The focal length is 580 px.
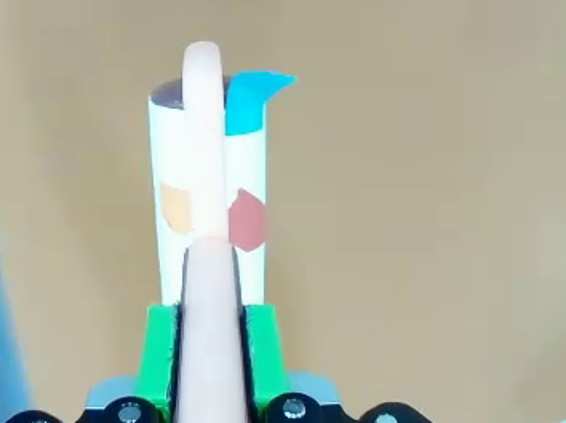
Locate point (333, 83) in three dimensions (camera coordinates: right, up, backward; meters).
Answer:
(0.043, 0.105, -0.474)

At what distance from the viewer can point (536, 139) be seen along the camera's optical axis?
0.50 m

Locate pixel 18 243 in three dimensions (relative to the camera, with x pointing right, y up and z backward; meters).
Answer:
(-0.231, -0.030, -0.473)

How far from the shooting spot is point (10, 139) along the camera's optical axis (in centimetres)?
45.7

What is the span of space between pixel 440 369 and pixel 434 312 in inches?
2.38

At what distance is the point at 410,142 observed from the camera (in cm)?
48.7

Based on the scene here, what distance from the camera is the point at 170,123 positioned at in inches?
6.53

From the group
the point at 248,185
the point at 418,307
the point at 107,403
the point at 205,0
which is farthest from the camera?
the point at 418,307

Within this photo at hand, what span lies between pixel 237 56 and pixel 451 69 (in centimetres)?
18.4

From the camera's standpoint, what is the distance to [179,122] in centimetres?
16.3

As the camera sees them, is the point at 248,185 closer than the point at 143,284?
Yes

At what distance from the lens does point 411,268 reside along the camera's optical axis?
508mm

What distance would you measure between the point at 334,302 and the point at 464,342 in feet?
0.45

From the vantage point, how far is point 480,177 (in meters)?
0.50

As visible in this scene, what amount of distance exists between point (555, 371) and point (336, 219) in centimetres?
29.1

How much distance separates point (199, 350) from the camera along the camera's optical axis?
12.5cm

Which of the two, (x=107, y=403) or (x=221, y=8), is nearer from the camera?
(x=107, y=403)

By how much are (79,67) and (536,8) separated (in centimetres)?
40.9

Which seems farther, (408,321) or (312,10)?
(408,321)

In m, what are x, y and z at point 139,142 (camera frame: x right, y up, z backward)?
(-0.118, 0.057, -0.469)

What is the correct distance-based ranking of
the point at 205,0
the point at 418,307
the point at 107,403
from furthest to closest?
the point at 418,307 → the point at 205,0 → the point at 107,403

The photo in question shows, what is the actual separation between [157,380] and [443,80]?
0.43 m

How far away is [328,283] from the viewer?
50.4 cm
